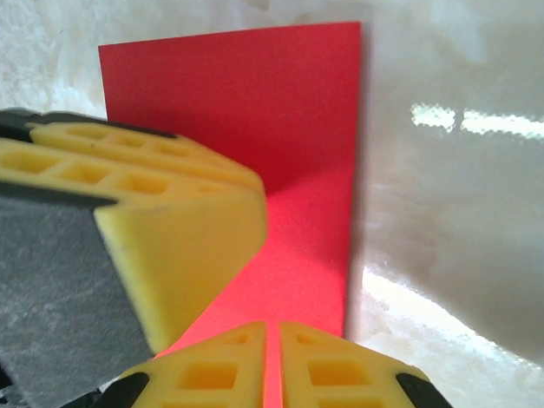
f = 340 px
Estimate the real-world distance between point column 433, row 306 and point column 193, row 350.
They're about 6.7 cm apart.
Say the depth of point column 433, row 306.
Approximately 9.6 cm.
How far away from the viewer does point column 81, row 311 sit?
Around 6.0 cm.
What's the length of the vector from point column 237, row 253 to point column 465, row 356?
Around 6.9 cm, point to point.
Work out how far point column 465, row 356 is from the camera's viewpoint.
Maybe 9.2 cm.
